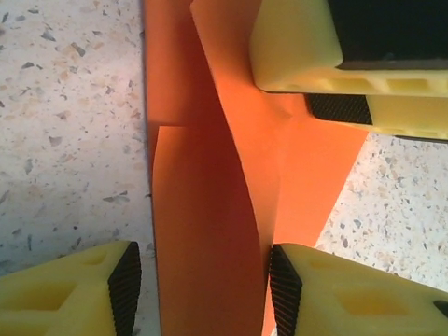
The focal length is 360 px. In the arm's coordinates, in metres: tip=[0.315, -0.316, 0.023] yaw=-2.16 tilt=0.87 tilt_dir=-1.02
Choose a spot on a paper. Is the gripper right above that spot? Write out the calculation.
Paper: pixel (220, 184)
Spot straight below the gripper: (187, 257)
Gap right in the picture: about 0.010 m
Gap up in the picture: about 0.021 m
Picture right, in the arm's axes = (cos(yaw), sin(yaw)) = (cos(-2.16), sin(-2.16)) = (-0.556, -0.831)
Picture up, in the arm's axes = (-sin(yaw), cos(yaw)) = (0.831, -0.556)
Move = gap right * picture right + gap up * picture up = 0.010 * (-0.556, -0.831) + 0.021 * (0.831, -0.556) = (0.012, -0.020) m
Target = tip + move = (0.315, -0.316) + (0.012, -0.020) = (0.327, -0.336) m
Length of the move = sqrt(0.012^2 + (-0.020)^2) = 0.023 m
Lined up (within 0.02 m)? 0.023 >= 0.02, so no
